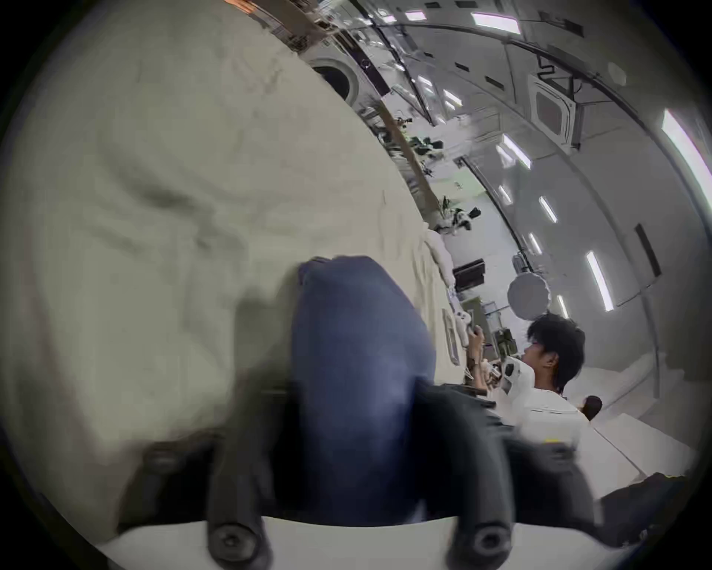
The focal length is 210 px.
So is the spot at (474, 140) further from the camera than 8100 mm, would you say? No
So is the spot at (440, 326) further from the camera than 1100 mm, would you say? No
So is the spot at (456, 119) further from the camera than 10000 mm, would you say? No
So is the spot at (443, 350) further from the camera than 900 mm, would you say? No
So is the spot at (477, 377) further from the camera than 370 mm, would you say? Yes
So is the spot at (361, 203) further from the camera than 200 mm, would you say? Yes
